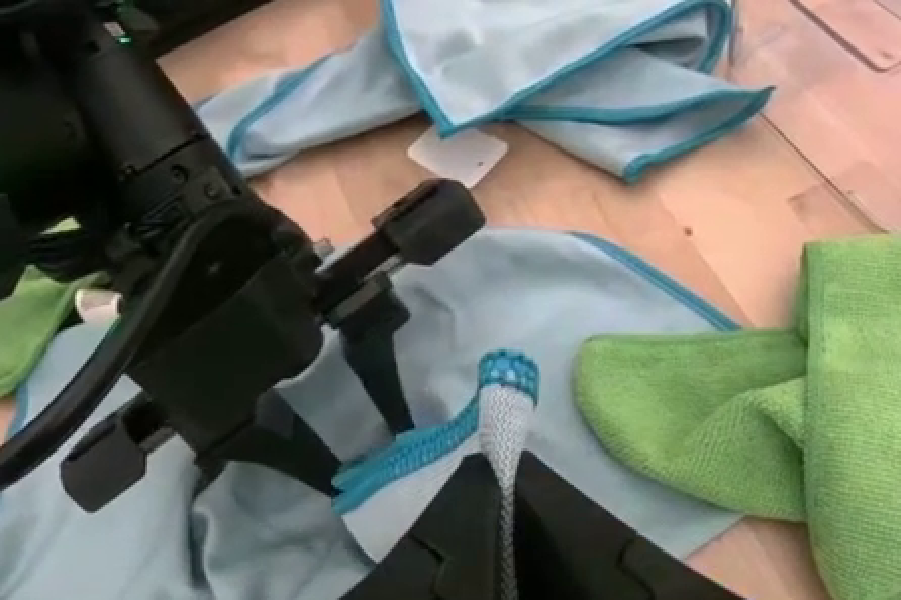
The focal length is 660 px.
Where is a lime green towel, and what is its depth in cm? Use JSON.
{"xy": [875, 423], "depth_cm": 21.8}
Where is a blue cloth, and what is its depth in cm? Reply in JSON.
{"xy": [586, 69], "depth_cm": 33.4}
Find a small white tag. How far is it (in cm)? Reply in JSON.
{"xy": [457, 158], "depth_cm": 35.4}
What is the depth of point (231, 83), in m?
0.420
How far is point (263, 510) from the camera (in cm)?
28.4
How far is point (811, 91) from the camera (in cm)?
32.2
